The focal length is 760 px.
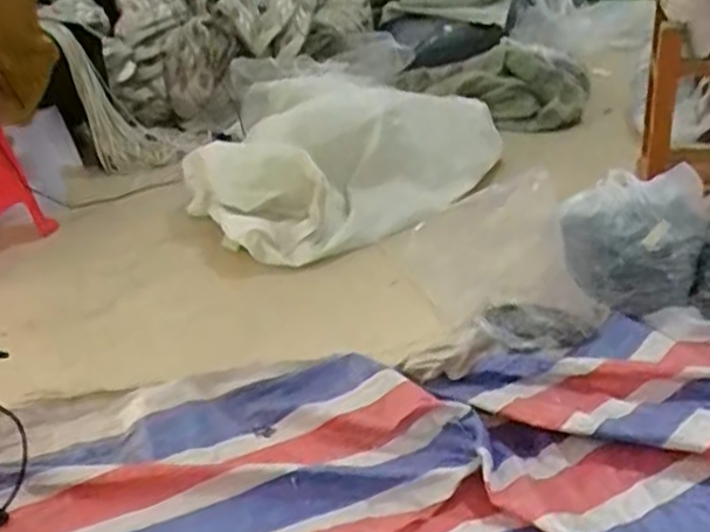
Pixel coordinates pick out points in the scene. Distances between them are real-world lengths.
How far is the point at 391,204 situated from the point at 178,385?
58.8 centimetres

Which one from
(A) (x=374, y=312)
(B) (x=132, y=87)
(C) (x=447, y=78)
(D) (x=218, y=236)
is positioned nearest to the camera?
(A) (x=374, y=312)

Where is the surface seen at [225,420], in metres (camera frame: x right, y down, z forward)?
(-0.188, 0.223, 1.090)

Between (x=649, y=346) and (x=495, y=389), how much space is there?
29.1cm

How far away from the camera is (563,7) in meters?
2.609

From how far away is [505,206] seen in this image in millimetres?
1075

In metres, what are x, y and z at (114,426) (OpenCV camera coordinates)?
(-0.360, 0.240, 1.128)

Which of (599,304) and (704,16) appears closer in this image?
(599,304)

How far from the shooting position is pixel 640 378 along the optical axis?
107.5cm

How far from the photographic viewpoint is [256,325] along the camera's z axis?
139.3 centimetres

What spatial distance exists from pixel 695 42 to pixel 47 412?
1.266 meters

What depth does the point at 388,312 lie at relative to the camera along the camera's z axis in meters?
1.332

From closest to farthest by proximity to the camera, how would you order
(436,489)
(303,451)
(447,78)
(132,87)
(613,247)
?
1. (436,489)
2. (303,451)
3. (613,247)
4. (447,78)
5. (132,87)

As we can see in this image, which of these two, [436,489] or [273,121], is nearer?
[436,489]

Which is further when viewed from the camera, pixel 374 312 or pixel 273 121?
pixel 273 121

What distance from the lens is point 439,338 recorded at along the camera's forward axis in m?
1.216

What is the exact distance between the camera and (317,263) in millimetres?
1489

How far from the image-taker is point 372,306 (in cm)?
137.4

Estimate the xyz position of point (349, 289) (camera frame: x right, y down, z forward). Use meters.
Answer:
(-0.011, 0.044, 1.418)

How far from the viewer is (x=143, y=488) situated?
3.247 ft

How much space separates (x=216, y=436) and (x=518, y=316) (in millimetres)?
495

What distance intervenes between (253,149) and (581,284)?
794 mm

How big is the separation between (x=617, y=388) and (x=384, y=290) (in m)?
0.461
